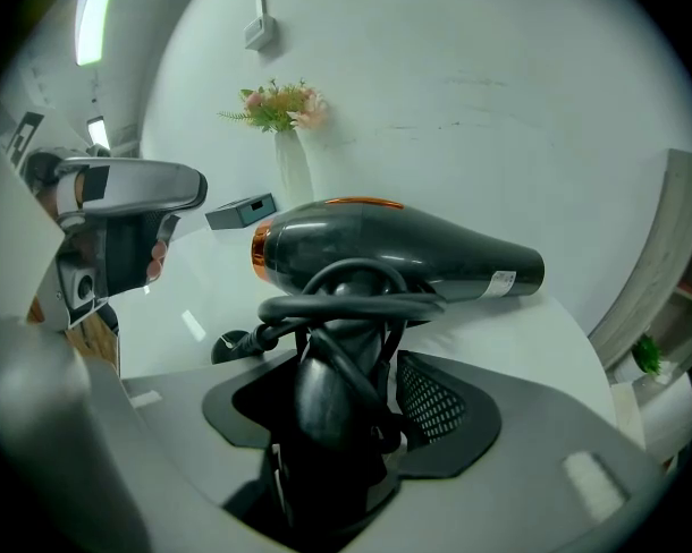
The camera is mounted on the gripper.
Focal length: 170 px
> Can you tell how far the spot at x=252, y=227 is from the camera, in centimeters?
45.2
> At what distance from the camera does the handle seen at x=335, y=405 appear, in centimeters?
6.3
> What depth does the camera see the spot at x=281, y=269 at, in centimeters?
10.3
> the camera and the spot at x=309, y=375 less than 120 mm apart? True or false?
true
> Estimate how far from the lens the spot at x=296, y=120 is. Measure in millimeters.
240
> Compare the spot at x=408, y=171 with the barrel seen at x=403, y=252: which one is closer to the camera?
barrel seen at x=403, y=252
